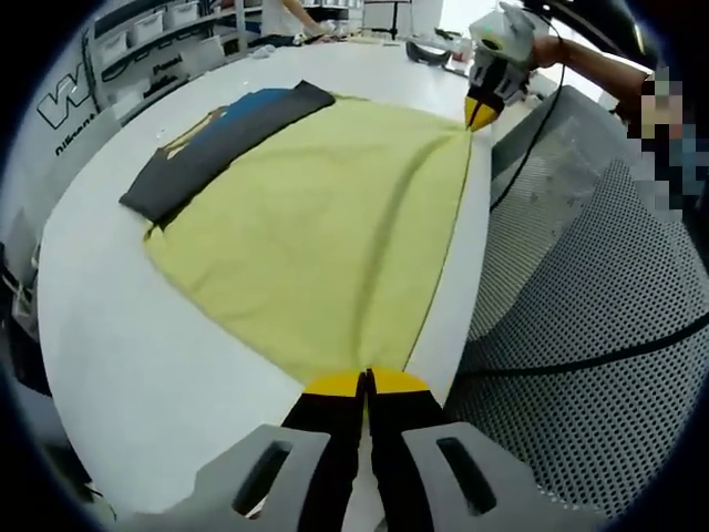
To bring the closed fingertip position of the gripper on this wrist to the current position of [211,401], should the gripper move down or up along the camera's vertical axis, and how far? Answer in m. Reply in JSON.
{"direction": "down", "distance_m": 0.033}

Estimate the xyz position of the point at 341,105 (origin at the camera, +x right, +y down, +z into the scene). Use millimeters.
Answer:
(-27, -236, 289)

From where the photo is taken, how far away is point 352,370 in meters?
0.12

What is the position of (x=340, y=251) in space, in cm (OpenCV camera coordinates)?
(-1.3, -1.0, 16.0)

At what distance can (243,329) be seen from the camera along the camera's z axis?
0.13m

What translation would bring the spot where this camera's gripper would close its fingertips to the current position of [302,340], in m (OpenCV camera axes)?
(-0.030, -0.007, 0.005)

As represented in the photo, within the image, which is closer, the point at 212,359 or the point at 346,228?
the point at 212,359

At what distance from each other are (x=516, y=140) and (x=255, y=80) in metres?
0.60

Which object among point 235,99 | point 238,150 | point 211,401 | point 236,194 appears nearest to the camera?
point 211,401

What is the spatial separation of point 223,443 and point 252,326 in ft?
0.27

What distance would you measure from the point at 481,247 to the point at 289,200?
16.1cm

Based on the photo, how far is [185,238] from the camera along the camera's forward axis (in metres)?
0.16

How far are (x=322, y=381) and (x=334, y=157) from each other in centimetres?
19.8

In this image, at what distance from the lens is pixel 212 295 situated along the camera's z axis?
5.44 inches

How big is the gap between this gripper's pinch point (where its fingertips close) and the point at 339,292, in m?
0.04

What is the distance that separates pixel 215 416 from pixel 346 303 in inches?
4.44

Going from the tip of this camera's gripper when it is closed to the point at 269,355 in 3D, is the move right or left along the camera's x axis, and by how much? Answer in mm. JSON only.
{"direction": "left", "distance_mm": 50}

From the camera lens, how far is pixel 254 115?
27.0 centimetres

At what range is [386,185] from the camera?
19.5cm

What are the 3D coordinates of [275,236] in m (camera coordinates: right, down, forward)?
(-0.062, -0.021, 0.164)

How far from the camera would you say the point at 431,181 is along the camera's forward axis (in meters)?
0.20

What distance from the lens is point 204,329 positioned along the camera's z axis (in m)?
0.13

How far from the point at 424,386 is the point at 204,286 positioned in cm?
15.3

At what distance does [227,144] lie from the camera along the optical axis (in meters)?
0.23

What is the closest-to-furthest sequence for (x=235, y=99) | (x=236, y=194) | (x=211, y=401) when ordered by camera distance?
(x=211, y=401) → (x=236, y=194) → (x=235, y=99)

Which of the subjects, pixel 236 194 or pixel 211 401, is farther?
pixel 236 194
